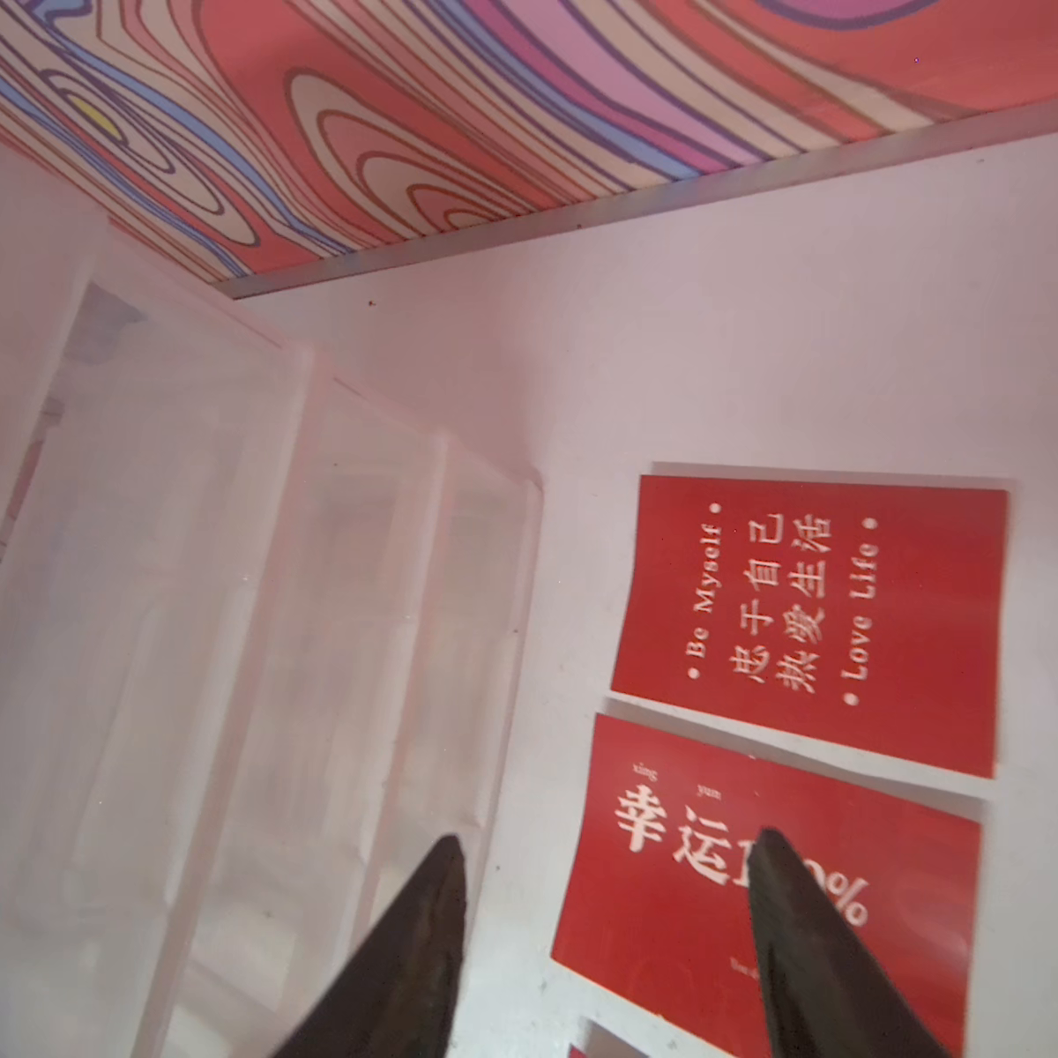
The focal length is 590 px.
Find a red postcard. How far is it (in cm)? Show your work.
Position in the image: (815, 600)
Opposite edges: (626, 614), (998, 633)
Apparent span = √((998 − 626)² + (633 − 614)²) = 372 px
True span ≈ 14.5 cm
Distance from the camera = focal length × true span / apparent span = 590 × 14.5 / 372 = 23.0 cm
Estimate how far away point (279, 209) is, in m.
0.463
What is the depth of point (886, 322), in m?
0.256
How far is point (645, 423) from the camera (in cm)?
29.7
